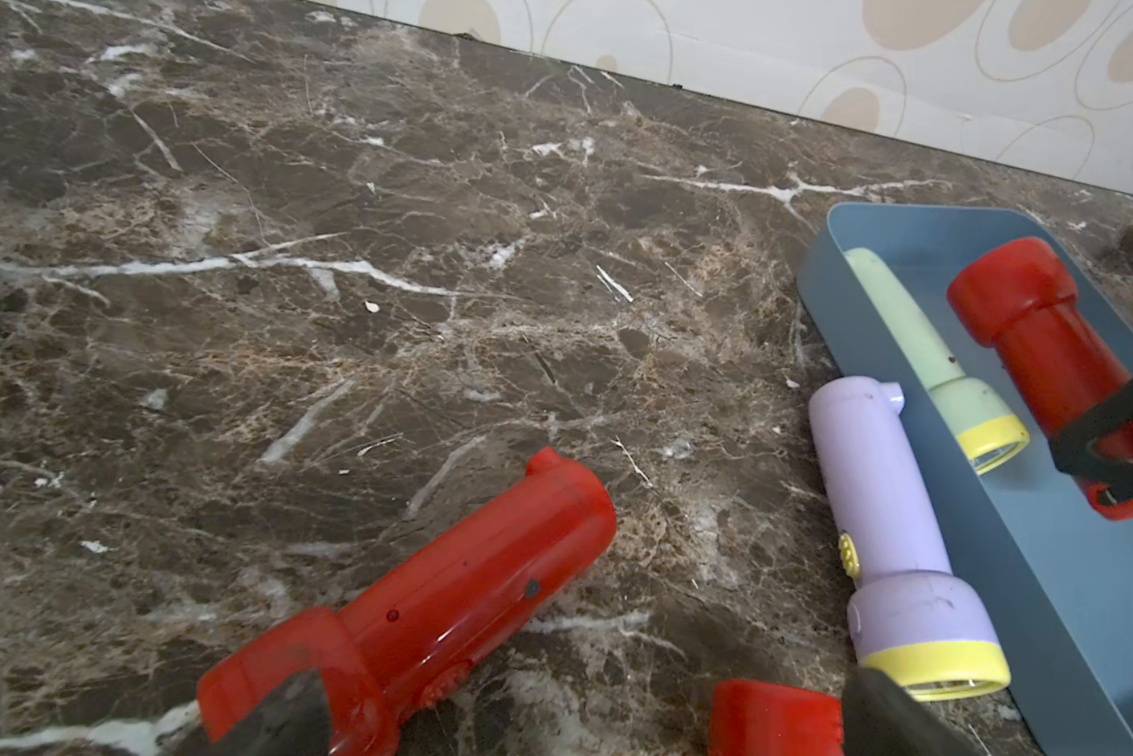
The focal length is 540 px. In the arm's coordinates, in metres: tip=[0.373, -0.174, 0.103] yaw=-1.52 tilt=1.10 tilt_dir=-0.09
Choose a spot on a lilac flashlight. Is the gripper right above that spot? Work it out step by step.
Lilac flashlight: pixel (889, 524)
Going straight down, the gripper lands at: (504, 741)
Offset right in the image ≈ 0.138 m
Offset up in the image ≈ 0.067 m
Image right, in the arm's axes = (cos(yaw), sin(yaw)) = (cos(-1.52), sin(-1.52)) = (0.051, -0.999)
Image up, in the arm's axes = (-sin(yaw), cos(yaw)) = (0.999, 0.051)
Move = offset right × image right + offset up × image up = 0.138 × (0.051, -0.999) + 0.067 × (0.999, 0.051) = (0.074, -0.134) m
New position = tip + move = (0.373, -0.174) + (0.074, -0.134) = (0.447, -0.308) m
Distance to move = √(0.074² + (-0.134)²) = 0.153 m
Lined up (within 0.02 m)? 0.153 ≥ 0.02, so no
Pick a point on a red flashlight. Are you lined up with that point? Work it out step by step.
Red flashlight: pixel (1046, 348)
Going straight down, the gripper lands at: (504, 741)
Offset right in the image ≈ 0.224 m
Offset up in the image ≈ 0.143 m
Image right, in the arm's axes = (cos(yaw), sin(yaw)) = (cos(-1.52), sin(-1.52)) = (0.051, -0.999)
Image up, in the arm's axes = (-sin(yaw), cos(yaw)) = (0.999, 0.051)
Move = offset right × image right + offset up × image up = 0.224 × (0.051, -0.999) + 0.143 × (0.999, 0.051) = (0.154, -0.216) m
New position = tip + move = (0.373, -0.174) + (0.154, -0.216) = (0.527, -0.390) m
Distance to move = √(0.154² + (-0.216)²) = 0.265 m
Lined up (within 0.02 m)? 0.265 ≥ 0.02, so no
